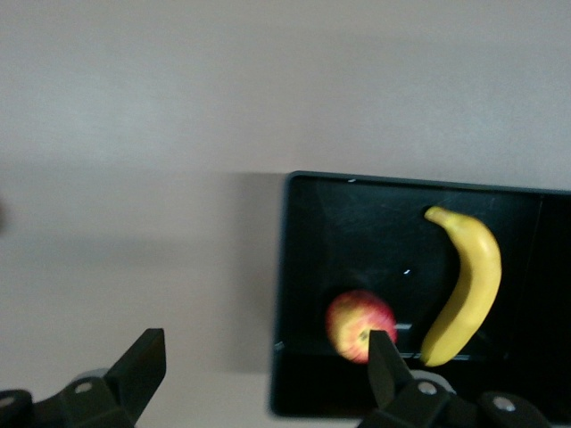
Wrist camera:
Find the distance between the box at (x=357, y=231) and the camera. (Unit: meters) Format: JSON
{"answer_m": 0.399}
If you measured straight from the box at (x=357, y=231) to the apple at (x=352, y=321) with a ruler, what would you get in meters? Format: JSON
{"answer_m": 0.102}
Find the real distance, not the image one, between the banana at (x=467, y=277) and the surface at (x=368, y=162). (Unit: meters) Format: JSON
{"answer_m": 0.171}
